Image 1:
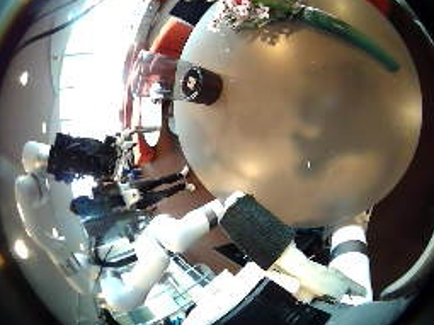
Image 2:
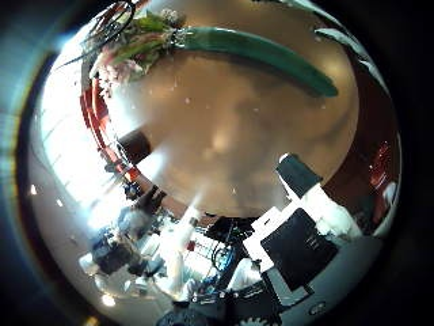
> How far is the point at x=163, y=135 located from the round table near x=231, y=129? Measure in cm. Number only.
20.3
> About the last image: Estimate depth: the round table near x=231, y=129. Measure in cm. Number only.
19.4
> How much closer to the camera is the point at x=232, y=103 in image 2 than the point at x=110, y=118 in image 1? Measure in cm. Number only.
348.8
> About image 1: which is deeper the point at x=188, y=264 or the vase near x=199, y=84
point at x=188, y=264
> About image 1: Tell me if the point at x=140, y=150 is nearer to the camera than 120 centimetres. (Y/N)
N.
